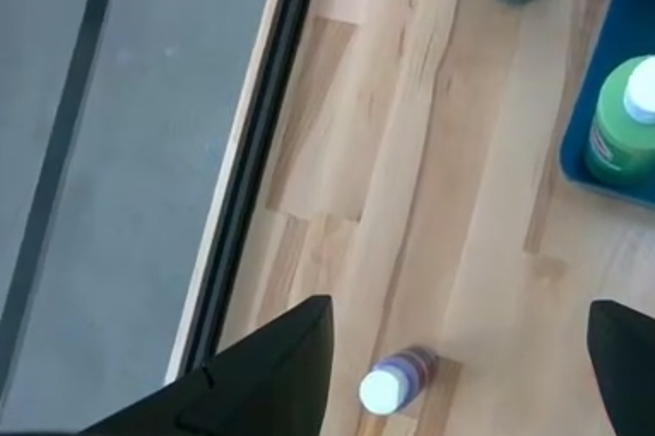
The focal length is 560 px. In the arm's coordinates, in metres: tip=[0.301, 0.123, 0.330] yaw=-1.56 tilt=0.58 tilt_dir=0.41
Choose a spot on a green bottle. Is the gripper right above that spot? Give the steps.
Green bottle: pixel (652, 98)
Going straight down, the gripper lands at: (533, 324)
Error right in the image ≈ 0.065 m
Error up in the image ≈ 0.100 m
Image right, in the arm's axes = (cos(yaw), sin(yaw)) = (cos(-1.56), sin(-1.56)) = (0.011, -1.000)
Image up, in the arm's axes = (-sin(yaw), cos(yaw)) = (1.000, 0.011)
Move = error right × image right + error up × image up = 0.065 × (0.011, -1.000) + 0.100 × (1.000, 0.011) = (0.101, -0.064) m
Target = tip + move = (0.301, 0.123) + (0.101, -0.064) = (0.402, 0.059) m
Distance to move = √(0.101² + (-0.064)²) = 0.120 m
Lined up (within 0.02 m)? 0.120 ≥ 0.02, so no
